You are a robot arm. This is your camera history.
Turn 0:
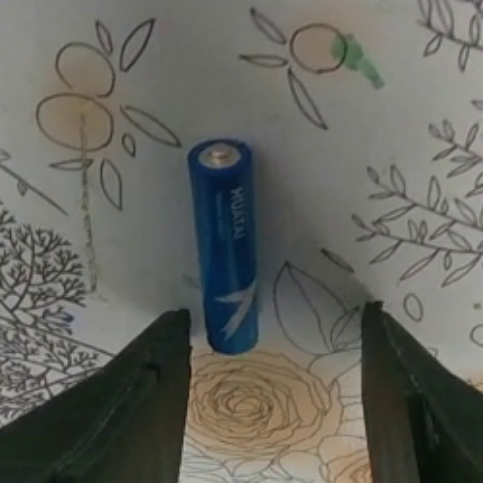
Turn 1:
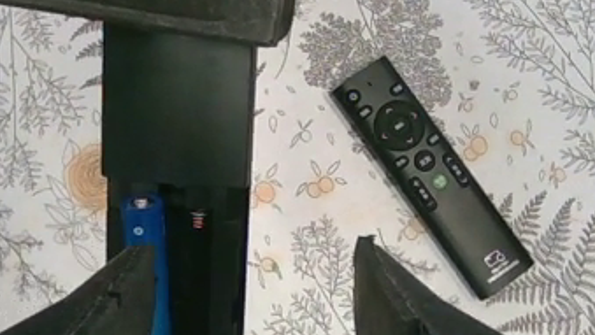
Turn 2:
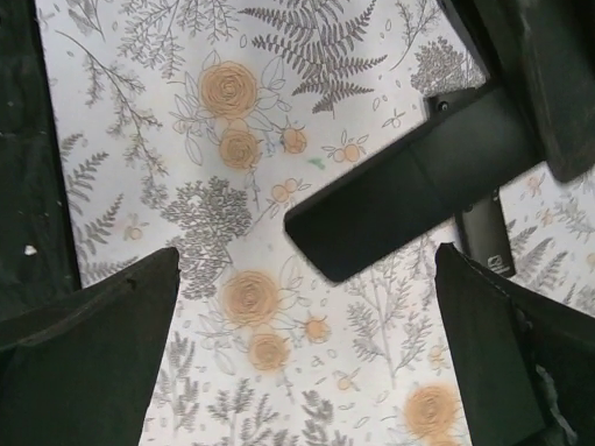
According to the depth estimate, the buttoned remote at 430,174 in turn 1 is 0.402 m from the camera.
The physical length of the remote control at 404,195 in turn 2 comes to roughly 0.093 m.
